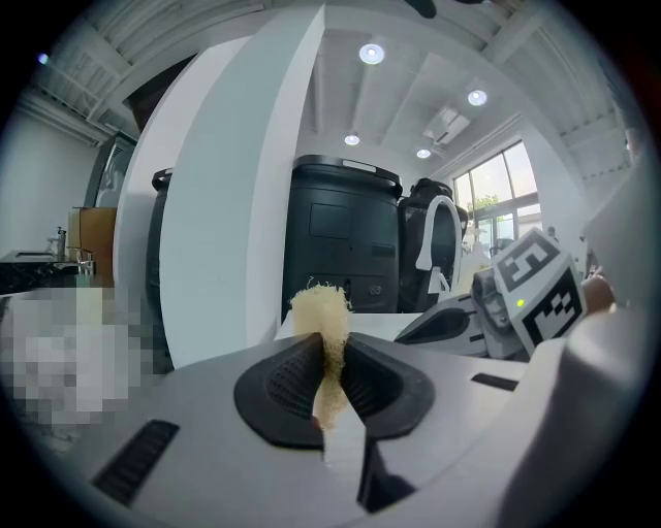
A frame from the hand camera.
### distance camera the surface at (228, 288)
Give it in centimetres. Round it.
The surface at (228, 288) sits about 23 centimetres away.

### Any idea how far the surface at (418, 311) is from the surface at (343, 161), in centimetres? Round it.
Best guess: 83 centimetres.

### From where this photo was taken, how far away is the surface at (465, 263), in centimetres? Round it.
Roughly 39 centimetres from the viewpoint.

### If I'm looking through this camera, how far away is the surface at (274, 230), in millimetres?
That's 357 millimetres.

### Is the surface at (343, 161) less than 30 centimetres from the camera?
No.

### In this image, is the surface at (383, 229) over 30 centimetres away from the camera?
Yes.

